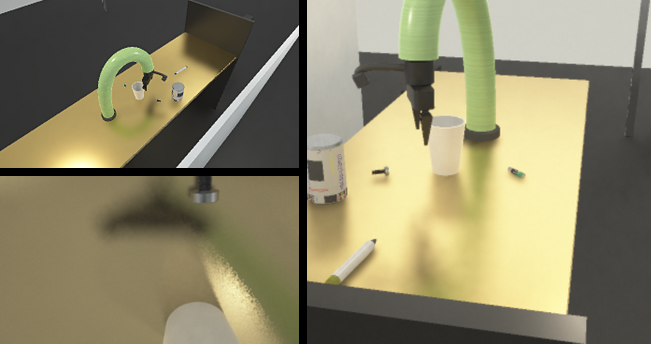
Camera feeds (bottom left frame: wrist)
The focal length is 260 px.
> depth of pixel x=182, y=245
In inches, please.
7.9 in
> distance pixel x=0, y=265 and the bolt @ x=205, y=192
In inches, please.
6.9 in
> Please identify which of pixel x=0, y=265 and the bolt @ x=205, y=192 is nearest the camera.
The bolt @ x=205, y=192
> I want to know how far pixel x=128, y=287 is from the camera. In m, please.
0.220 m
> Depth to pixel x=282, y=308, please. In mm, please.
221 mm
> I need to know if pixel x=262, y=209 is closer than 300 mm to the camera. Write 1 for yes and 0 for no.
1
